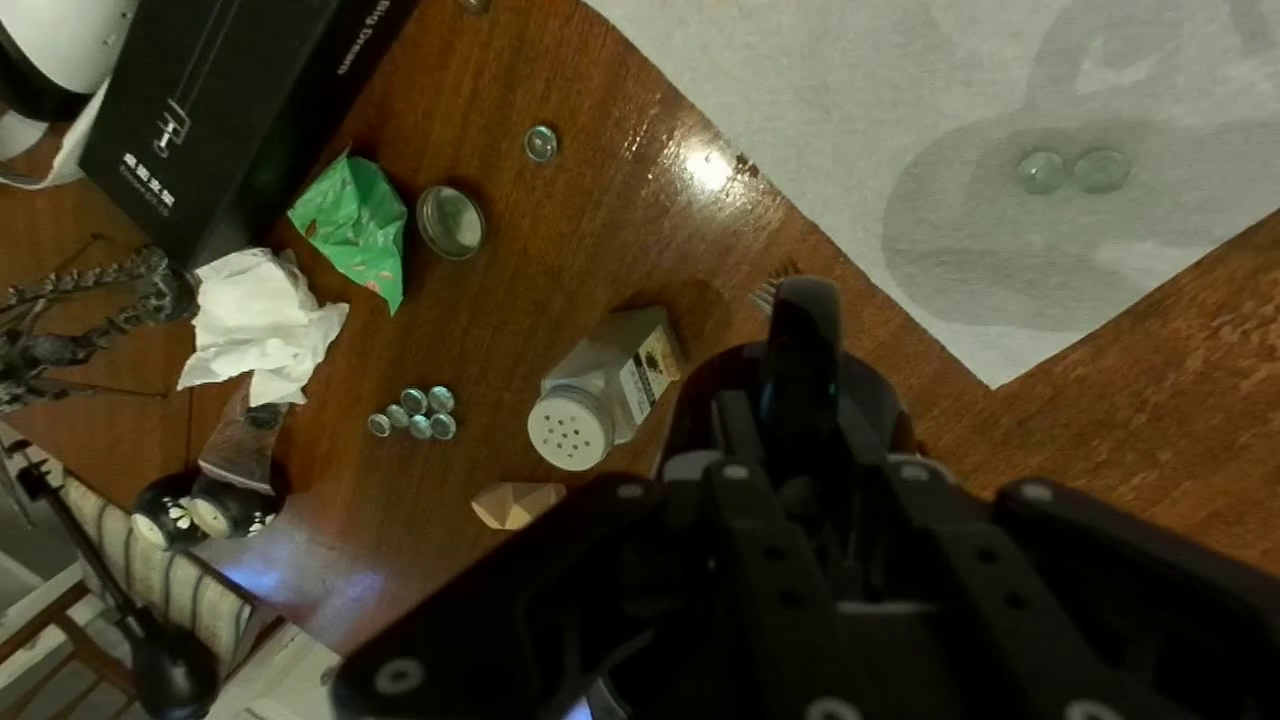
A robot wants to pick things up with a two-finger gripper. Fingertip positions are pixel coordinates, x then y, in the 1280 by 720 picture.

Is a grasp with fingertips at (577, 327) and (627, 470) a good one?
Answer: Yes

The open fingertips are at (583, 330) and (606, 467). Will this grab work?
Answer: Yes

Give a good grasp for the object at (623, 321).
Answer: [[534, 360], [645, 448]]

